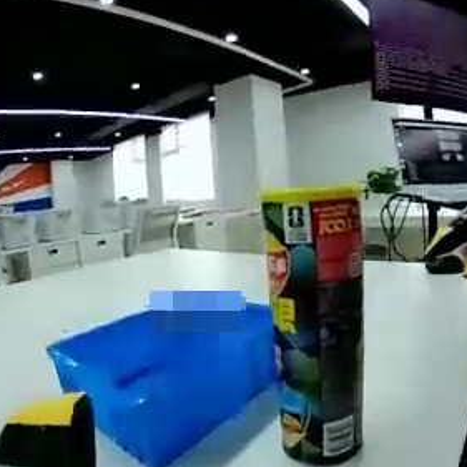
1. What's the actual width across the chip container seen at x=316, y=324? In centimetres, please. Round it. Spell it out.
six centimetres
